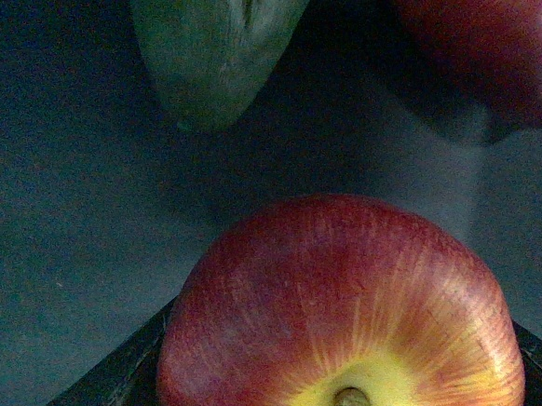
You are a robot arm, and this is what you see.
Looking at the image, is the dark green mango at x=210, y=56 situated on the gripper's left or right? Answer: From what I can see, left.
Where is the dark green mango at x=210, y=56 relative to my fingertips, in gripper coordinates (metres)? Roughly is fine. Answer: The hand-frame displacement from the fingertips to the dark green mango at x=210, y=56 is 0.03 metres left, 0.06 metres up and 0.04 metres forward.
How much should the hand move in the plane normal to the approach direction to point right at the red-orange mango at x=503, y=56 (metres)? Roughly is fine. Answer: The gripper should go 0.05 metres right and 0.06 metres up.
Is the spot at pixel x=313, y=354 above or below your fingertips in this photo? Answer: In the photo, the spot at pixel x=313, y=354 is below the fingertips.
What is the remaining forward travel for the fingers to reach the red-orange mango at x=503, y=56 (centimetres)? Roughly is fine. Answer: 4 centimetres in the pointing direction.
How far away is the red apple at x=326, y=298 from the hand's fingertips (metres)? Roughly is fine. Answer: Something like 0.04 metres.
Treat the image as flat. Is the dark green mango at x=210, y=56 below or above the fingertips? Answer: In the image, the dark green mango at x=210, y=56 is above the fingertips.
